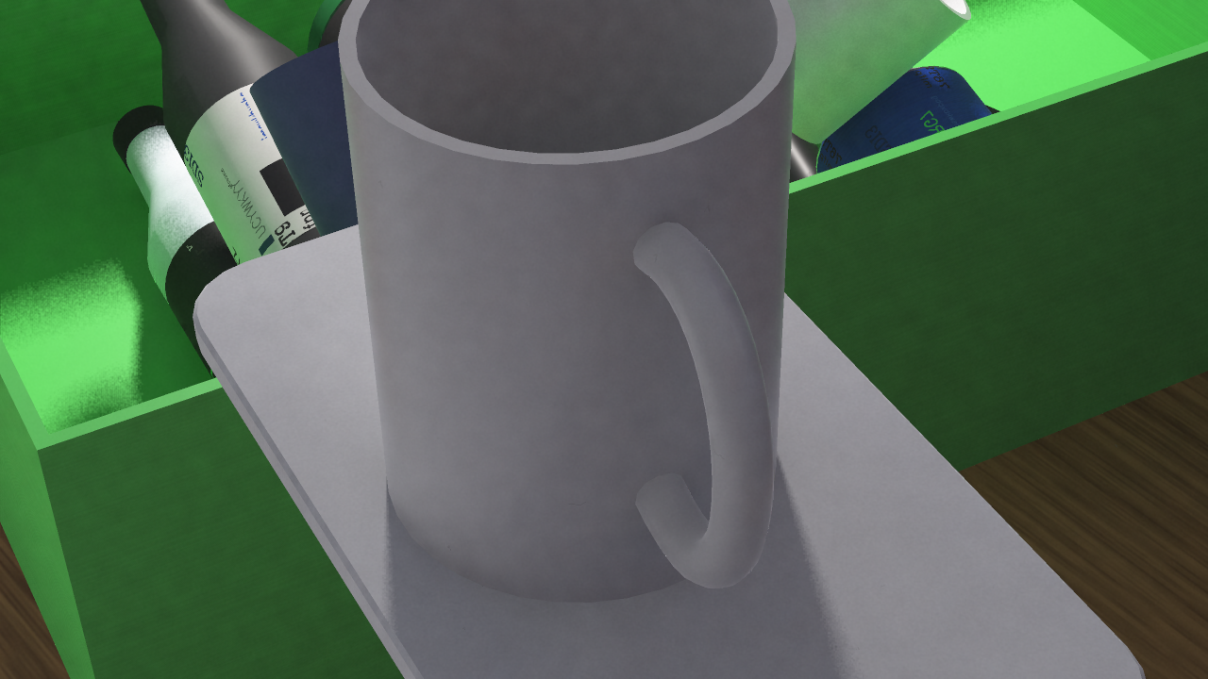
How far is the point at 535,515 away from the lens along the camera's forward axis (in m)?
0.397

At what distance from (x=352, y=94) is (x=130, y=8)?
70.6 centimetres

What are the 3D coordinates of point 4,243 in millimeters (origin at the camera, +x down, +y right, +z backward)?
(-43, -271, -997)

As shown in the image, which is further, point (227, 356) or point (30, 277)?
point (30, 277)

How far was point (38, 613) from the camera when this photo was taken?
32.68 inches

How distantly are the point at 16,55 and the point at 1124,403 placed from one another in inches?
20.66

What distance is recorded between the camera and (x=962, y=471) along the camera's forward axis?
2.885ft

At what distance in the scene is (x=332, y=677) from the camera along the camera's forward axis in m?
0.772

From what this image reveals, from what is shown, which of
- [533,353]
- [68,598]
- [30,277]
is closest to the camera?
[533,353]

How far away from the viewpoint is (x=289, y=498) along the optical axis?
0.711 m

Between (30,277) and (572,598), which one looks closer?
(572,598)

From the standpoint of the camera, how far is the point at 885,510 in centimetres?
42.8

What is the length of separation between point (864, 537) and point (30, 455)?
0.336 m

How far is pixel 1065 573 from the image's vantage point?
2.745 ft

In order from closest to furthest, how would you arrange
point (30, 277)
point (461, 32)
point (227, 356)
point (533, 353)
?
point (533, 353), point (461, 32), point (227, 356), point (30, 277)

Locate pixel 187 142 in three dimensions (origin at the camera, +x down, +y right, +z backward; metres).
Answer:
(-0.076, -0.160, -0.849)

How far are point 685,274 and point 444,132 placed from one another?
0.091 metres

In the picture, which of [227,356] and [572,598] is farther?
[227,356]

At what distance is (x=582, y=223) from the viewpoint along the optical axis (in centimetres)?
35.3

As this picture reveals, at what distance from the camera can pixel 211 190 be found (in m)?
0.836

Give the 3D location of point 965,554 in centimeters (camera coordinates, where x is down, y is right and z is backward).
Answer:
(4.1, 6.9, -41.9)

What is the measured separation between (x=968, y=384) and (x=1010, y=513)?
5.5cm

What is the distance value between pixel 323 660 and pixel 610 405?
0.410 m
